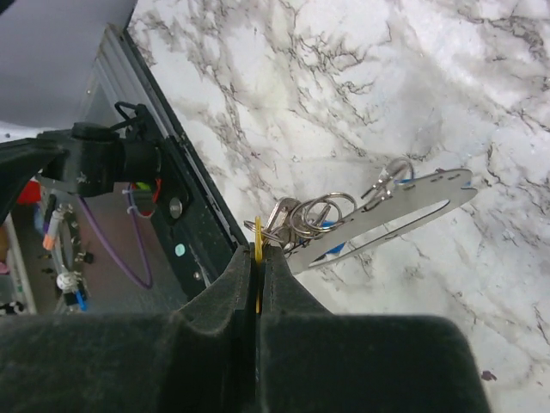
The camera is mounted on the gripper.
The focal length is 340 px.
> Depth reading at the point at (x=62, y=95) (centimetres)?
about 65.6 cm
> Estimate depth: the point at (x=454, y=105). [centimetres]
about 24.9 cm
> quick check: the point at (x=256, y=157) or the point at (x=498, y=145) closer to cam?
the point at (x=498, y=145)
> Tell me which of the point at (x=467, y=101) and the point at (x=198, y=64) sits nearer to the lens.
the point at (x=467, y=101)
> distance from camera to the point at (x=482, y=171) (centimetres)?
about 24.0 cm
